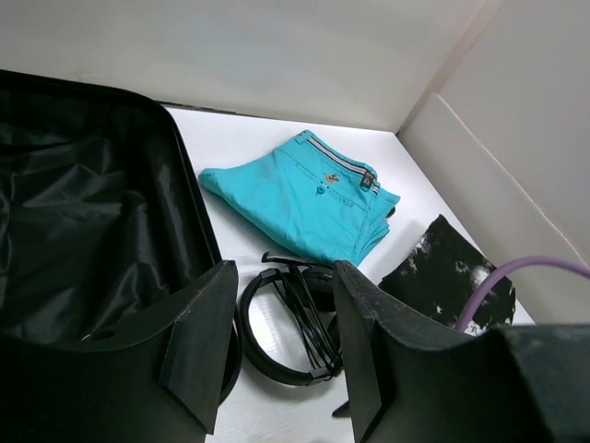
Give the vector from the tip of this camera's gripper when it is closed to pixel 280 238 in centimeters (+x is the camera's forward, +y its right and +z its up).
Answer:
(38.7, -1.9, -0.1)

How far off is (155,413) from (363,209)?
63.2 centimetres

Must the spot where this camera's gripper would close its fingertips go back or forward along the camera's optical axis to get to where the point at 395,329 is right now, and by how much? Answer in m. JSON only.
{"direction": "back", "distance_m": 0.075}

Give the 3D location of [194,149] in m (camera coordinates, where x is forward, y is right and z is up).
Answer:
(0.617, -0.178, 0.132)

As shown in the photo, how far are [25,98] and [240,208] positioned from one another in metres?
0.293

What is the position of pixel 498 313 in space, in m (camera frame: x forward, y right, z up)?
(0.662, 0.371, -0.160)

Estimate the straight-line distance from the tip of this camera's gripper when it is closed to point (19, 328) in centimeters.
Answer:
31.1

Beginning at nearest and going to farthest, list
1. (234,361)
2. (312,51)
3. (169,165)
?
(234,361)
(169,165)
(312,51)

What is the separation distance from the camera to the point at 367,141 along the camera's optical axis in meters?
0.927

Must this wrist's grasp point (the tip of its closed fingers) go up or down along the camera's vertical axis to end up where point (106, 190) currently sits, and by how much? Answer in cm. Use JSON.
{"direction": "up", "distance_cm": 6.3}

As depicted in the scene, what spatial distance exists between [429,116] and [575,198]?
0.412 meters

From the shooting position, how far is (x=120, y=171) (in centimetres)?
49.9

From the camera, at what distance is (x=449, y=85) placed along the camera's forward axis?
3.059 feet

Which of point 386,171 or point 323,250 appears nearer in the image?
point 323,250

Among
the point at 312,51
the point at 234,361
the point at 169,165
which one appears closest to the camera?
the point at 234,361

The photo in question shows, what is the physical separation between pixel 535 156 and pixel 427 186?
0.241 meters

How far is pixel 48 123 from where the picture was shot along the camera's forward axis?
17.85 inches

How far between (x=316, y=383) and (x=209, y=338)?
37.1 cm

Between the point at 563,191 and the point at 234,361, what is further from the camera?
the point at 563,191

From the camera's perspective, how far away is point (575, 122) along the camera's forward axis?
2.351 feet

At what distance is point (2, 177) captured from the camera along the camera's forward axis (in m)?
0.412

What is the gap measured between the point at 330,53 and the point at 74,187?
1.825ft

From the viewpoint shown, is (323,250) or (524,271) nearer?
(323,250)

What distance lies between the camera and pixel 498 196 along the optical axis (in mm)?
849

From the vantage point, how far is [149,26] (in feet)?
1.846

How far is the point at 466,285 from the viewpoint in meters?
0.677

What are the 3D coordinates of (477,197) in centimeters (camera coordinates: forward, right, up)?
(88.8, 44.7, 7.4)
